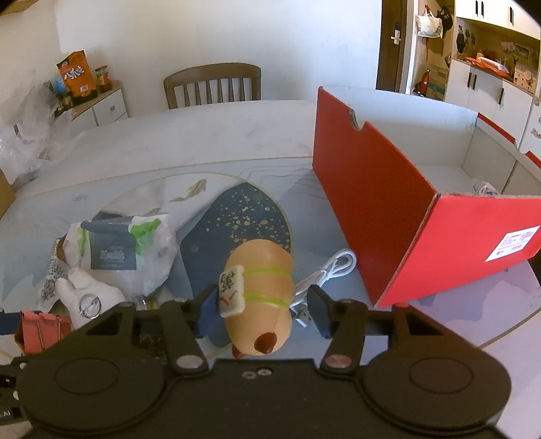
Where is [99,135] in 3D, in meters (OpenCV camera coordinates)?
(-0.399, -0.232, 0.479)

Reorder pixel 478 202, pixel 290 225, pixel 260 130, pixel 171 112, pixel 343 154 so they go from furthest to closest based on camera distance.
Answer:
pixel 171 112
pixel 260 130
pixel 290 225
pixel 343 154
pixel 478 202

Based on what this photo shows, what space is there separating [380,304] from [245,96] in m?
1.15

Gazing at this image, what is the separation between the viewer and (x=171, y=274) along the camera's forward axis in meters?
0.20

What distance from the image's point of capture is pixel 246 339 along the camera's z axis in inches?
4.64

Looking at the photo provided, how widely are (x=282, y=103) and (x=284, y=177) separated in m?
0.32

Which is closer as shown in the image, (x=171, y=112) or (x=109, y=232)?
(x=109, y=232)

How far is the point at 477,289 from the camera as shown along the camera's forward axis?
0.565 feet

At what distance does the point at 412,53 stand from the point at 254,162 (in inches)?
116.79

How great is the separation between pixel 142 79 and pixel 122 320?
130.8 centimetres

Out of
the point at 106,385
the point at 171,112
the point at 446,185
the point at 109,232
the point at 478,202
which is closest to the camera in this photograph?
the point at 106,385

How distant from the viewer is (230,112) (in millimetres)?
487

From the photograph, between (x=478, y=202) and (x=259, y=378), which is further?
(x=478, y=202)

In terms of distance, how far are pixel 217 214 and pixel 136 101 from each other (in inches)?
46.66

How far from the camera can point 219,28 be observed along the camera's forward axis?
837mm

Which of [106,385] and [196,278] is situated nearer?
[106,385]

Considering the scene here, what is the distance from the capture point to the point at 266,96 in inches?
43.53

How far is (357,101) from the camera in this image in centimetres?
25.2

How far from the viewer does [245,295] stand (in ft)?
0.41

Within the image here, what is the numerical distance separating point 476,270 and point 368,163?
0.445 ft

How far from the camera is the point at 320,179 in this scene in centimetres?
28.8

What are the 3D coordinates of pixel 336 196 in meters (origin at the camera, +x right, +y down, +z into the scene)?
(0.071, -0.035, 0.243)

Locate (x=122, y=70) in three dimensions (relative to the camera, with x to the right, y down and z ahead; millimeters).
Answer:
(-704, -798, 903)
